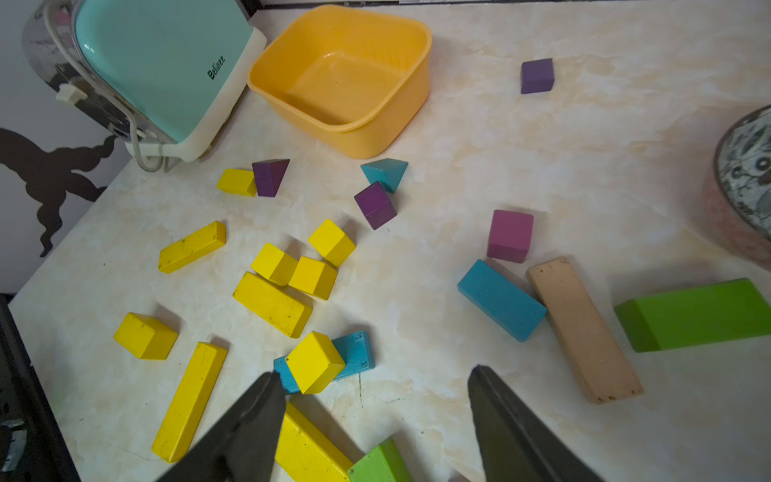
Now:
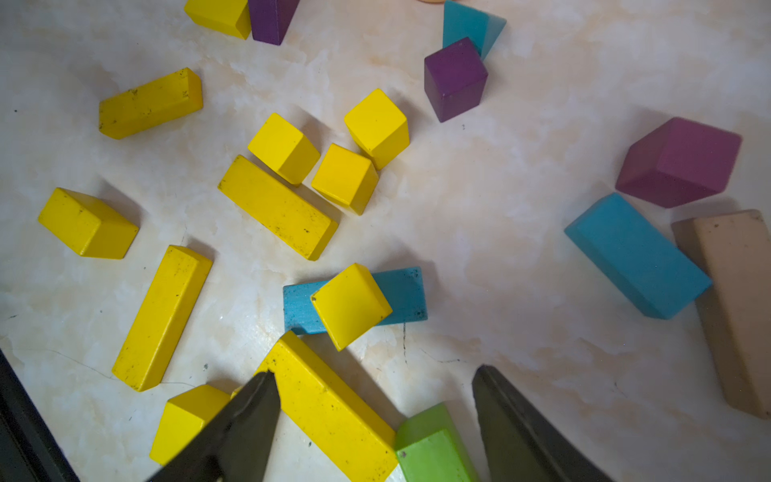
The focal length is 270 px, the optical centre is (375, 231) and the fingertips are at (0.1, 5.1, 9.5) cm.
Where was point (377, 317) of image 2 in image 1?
[335, 369]
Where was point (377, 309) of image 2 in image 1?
[326, 360]
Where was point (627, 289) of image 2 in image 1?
[501, 324]
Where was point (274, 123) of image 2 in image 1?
[267, 248]
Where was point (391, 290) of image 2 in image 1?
[345, 349]
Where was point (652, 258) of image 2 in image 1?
[508, 299]
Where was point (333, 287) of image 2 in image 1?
[298, 349]
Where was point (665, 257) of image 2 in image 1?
[515, 297]
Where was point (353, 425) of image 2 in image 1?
[320, 458]
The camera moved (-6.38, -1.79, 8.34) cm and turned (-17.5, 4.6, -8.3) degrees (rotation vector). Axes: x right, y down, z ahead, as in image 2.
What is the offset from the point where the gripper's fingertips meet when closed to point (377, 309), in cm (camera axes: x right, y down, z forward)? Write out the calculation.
In image 1: (326, 360)
Lens distortion: small
Without the rotation = (326, 360) rotated by (17.5, -4.6, 8.3) degrees = (297, 262)
Disparity in x = 297 - 377 = -80 px
Pixels from centre = 297 - 375 = -78 px
Depth = (focal length · move right - pixels from centre · move ahead) / disparity = (270 · (-6.38) - (-78) · 8.34) / (-80) = (-1722.6 - (-650.52)) / (-80) = -1072.08 / (-80) = 13.4 cm
Right of the camera ≈ 0.1 cm
Down from the camera ≈ 3.6 cm
From the fingertips = (right, down, depth) - fingertips = (0.1, 3.6, 13.4) - (0.1, 5.1, 9.5) = (0.0, -1.5, 3.9) cm
Between the fingers? no
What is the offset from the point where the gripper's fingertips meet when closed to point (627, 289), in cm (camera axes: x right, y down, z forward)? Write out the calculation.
In image 1: (501, 324)
Lens distortion: small
Without the rotation = (501, 324) rotated by (17.5, -4.6, 8.3) degrees = (461, 251)
Disparity in x = 461 - 627 = -166 px
Pixels from centre = 461 - 375 = 86 px
Depth = (focal length · move right - pixels from centre · move ahead) / disparity = (270 · (-6.38) - 86 · 8.34) / (-166) = (-1722.6 - 717.24) / (-166) = -2439.84 / (-166) = 14.7 cm
Right of the camera ≈ 13.8 cm
Down from the camera ≈ 2.9 cm
From the fingertips = (right, down, depth) - fingertips = (13.8, 2.9, 14.7) - (0.1, 5.1, 9.5) = (13.7, -2.2, 5.2) cm
Between the fingers? no
